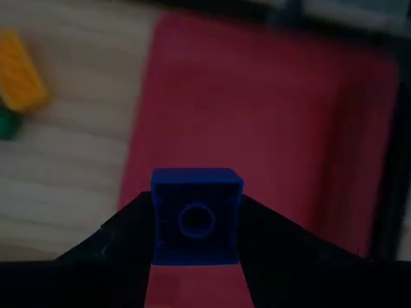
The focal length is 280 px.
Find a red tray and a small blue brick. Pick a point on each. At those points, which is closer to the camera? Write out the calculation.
Red tray: at (270, 121), depth ~ 26.7 cm
Small blue brick: at (194, 215), depth ~ 9.9 cm
Depths: 9.9 < 26.7
Closer to the camera: small blue brick
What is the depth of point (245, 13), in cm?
26.2
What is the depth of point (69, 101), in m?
0.26
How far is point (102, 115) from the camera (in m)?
0.26
